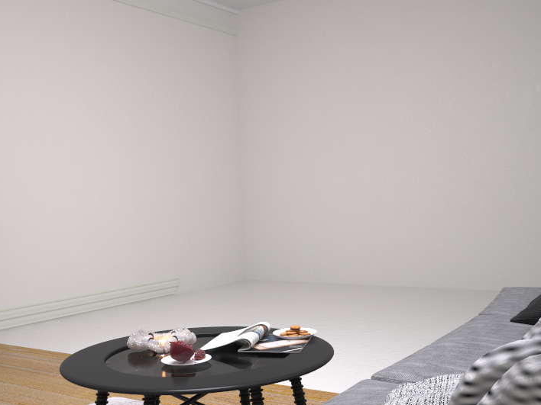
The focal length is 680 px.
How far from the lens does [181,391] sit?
1.89 m

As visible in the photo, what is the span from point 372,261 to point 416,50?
2227mm

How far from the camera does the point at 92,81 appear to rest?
6.26 m

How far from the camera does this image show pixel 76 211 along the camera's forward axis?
6.05 metres

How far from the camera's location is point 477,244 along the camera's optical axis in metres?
6.59

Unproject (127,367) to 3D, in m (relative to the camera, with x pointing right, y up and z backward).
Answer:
(-0.47, -0.55, -2.22)

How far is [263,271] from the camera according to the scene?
802 cm

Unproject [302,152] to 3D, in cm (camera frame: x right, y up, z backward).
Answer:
(37, 56, -767)

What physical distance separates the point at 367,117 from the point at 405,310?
241 centimetres

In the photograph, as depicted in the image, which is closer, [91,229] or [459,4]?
[91,229]

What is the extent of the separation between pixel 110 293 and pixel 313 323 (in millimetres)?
2157

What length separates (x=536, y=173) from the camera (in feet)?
20.6

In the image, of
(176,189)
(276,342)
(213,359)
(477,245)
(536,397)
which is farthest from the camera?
(176,189)

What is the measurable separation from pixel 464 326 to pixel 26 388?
7.65ft

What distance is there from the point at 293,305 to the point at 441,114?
2434 millimetres

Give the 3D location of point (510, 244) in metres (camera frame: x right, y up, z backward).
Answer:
(2.28, -0.40, -6.41)

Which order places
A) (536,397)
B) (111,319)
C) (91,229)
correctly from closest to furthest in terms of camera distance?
(536,397), (111,319), (91,229)

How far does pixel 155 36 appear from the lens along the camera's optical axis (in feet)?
22.9

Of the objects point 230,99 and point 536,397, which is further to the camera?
point 230,99

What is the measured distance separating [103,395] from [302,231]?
18.0 feet

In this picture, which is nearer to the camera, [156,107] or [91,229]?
[91,229]

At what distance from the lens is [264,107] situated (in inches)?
313

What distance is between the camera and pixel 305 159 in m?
7.65
